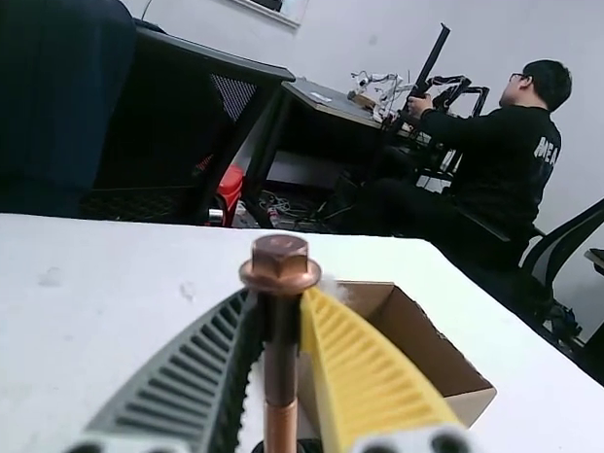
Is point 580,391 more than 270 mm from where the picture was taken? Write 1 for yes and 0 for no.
1

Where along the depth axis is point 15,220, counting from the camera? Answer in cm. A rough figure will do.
36

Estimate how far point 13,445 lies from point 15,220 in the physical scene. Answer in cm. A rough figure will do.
21

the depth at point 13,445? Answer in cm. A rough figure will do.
22

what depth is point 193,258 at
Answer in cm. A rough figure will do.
42

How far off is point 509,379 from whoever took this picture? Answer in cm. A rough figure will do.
49

